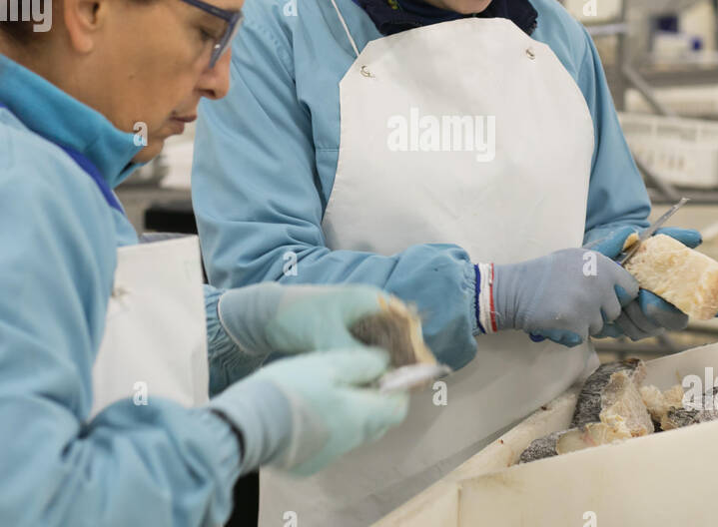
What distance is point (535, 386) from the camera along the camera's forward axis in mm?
1920

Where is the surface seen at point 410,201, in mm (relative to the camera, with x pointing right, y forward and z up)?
(82, 1749, 98)

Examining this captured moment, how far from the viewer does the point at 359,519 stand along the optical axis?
71.3 inches

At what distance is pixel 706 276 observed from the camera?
5.46ft

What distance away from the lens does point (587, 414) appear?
5.77ft

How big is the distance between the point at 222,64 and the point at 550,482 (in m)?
0.66

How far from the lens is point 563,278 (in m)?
1.60

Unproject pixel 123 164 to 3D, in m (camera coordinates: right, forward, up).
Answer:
(-0.23, 1.12, 0.10)

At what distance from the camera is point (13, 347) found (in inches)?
34.9

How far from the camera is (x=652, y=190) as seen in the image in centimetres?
384

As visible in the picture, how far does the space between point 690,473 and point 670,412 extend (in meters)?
0.32

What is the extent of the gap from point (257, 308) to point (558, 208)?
2.24 feet

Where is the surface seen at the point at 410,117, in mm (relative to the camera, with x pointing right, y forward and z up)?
(83, 1771, 234)

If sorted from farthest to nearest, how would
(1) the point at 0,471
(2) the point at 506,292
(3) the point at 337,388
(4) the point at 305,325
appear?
1. (2) the point at 506,292
2. (4) the point at 305,325
3. (3) the point at 337,388
4. (1) the point at 0,471

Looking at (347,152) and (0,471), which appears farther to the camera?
(347,152)

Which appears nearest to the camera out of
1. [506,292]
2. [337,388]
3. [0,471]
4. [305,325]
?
[0,471]

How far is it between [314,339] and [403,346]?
107 millimetres

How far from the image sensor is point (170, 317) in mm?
1172

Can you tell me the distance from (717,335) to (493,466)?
2.41 m

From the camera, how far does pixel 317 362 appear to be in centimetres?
107

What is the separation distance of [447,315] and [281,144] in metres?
0.37

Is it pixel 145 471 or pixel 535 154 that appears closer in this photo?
pixel 145 471

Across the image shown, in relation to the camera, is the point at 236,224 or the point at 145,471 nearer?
the point at 145,471
